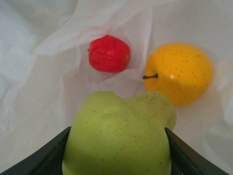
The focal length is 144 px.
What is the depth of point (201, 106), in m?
0.20
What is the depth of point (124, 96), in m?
0.23
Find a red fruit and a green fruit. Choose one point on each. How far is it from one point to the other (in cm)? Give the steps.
Red fruit: at (109, 53), depth ≈ 20.4 cm
Green fruit: at (116, 135), depth ≈ 7.6 cm
Offset in the image plane ≈ 7.3 cm
Depth offset = 20.4 - 7.6 = 12.8 cm
Straight-line distance = sqrt(offset in the image plane^2 + depth offset^2) = sqrt(7.3^2 + 12.8^2) = 14.7 cm
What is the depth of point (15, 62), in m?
0.32
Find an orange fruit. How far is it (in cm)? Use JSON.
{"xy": [180, 71], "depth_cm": 15.5}
